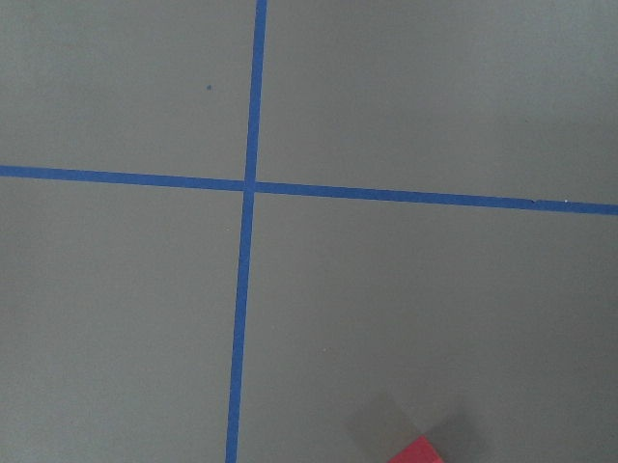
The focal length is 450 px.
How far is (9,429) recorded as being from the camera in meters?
0.403

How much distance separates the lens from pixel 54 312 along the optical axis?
41.0cm

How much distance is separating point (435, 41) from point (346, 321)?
28.1cm

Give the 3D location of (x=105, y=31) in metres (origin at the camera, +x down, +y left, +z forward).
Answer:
(-0.192, 0.193, 0.425)

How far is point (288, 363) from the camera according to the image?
0.413 m

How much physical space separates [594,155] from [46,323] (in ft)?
1.767

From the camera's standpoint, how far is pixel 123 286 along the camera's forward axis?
413mm

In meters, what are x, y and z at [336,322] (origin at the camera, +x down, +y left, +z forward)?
(0.083, -0.025, 0.416)

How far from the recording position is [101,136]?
1.378ft

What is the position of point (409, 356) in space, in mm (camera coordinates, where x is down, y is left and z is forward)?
(114, -93, 415)

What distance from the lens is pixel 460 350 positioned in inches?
16.41

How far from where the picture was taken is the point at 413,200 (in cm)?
42.4

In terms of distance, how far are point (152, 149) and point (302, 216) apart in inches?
6.10

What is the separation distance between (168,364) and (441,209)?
0.291 meters

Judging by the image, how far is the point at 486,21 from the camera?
1.424 ft

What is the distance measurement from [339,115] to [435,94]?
94 mm

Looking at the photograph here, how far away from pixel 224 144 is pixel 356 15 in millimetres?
178

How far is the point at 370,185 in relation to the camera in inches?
16.68
